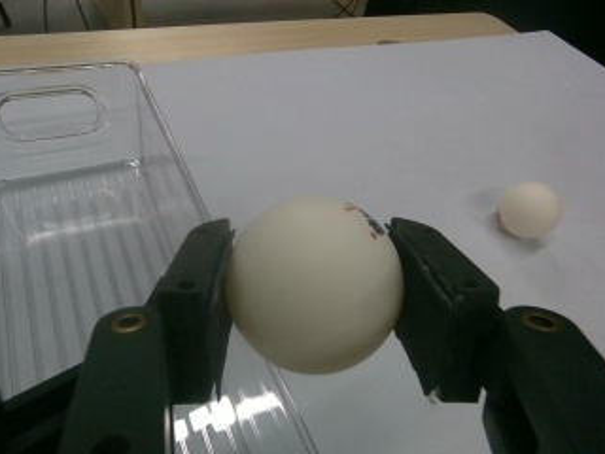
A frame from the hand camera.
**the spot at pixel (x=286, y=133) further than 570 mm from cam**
nope

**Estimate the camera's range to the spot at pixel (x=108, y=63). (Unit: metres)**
0.210 m

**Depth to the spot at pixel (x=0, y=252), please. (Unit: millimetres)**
204 mm

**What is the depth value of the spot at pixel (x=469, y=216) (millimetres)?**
309 mm

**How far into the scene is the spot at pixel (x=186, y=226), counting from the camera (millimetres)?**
243 mm

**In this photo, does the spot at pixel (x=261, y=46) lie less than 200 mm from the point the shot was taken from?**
nope

